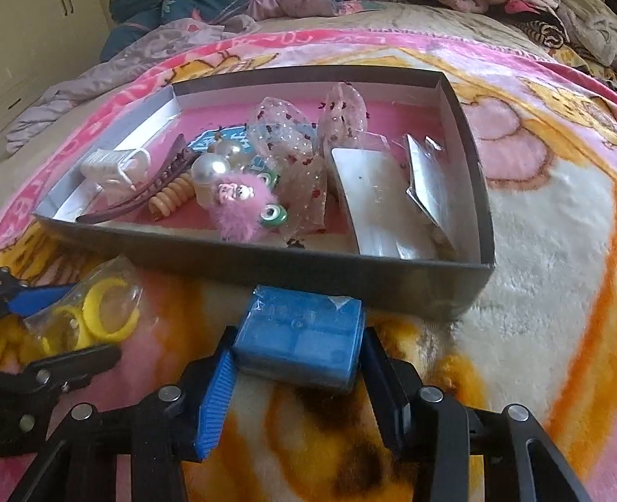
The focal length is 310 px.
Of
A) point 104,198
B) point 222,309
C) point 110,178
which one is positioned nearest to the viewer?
point 222,309

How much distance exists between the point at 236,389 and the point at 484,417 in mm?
93

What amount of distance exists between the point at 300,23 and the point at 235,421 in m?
1.026

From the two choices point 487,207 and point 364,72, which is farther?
point 364,72

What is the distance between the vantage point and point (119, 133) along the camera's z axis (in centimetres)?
24.8

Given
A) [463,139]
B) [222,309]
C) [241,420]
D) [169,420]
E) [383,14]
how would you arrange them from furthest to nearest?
[383,14], [463,139], [222,309], [241,420], [169,420]

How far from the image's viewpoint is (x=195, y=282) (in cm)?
15.4

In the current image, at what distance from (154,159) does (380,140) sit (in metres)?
0.203

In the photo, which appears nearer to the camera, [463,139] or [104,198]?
[463,139]

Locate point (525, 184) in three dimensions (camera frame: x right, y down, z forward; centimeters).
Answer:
(15.5, -4.8, 17.5)

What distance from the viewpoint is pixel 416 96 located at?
249 mm

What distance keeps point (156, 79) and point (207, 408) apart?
0.563 metres

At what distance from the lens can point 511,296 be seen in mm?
127

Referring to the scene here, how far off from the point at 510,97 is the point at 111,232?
1.342 ft

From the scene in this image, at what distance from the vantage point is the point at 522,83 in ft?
1.028

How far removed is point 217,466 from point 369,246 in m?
0.114

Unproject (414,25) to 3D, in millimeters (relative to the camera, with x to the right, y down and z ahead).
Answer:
(302, -635, 651)

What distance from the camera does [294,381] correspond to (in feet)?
0.358

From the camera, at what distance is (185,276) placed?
0.155 meters

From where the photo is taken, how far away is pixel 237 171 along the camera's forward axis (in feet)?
0.532

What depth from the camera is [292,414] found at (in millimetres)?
107

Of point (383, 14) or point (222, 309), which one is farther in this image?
point (383, 14)

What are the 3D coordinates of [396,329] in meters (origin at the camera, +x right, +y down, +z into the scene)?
(0.038, 0.034, 0.126)
